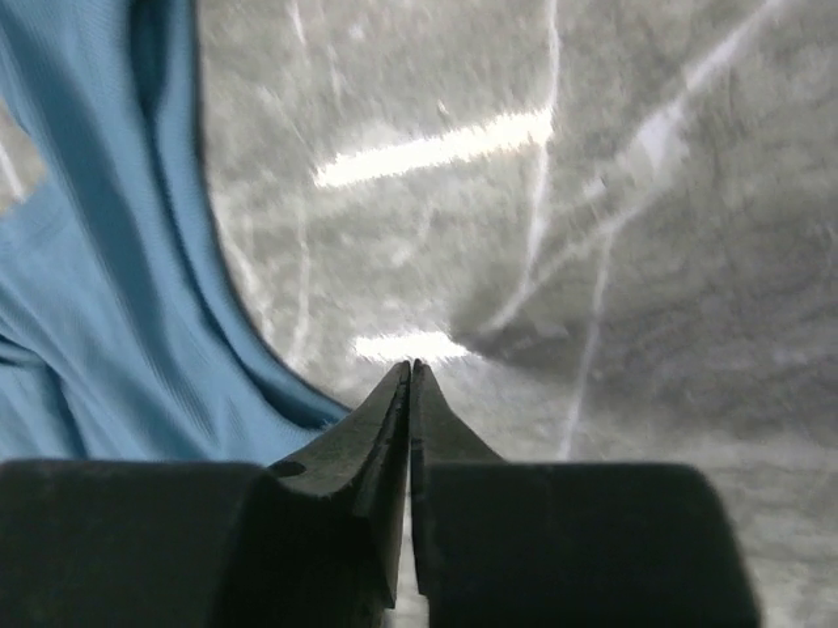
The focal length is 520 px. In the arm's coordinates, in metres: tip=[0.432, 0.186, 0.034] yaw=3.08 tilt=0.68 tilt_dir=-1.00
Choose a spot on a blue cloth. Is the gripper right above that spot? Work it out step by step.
Blue cloth: pixel (135, 359)
Where the gripper would land: (439, 350)
Gap right in the picture ≈ -0.142 m
Gap up in the picture ≈ -0.028 m
Picture right, in the arm's axes = (cos(yaw), sin(yaw)) = (cos(3.08), sin(3.08)) = (-0.998, 0.062)
Picture up, in the arm's axes = (-sin(yaw), cos(yaw)) = (-0.062, -0.998)
Move = gap right * picture right + gap up * picture up = -0.142 * (-0.998, 0.062) + (-0.028) * (-0.062, -0.998) = (0.143, 0.019) m
Goal = tip + move = (0.432, 0.186) + (0.143, 0.019) = (0.575, 0.205) m
Distance to move = sqrt(0.143^2 + 0.019^2) = 0.144 m
Lined up (within 0.02 m)? 0.144 >= 0.02, so no
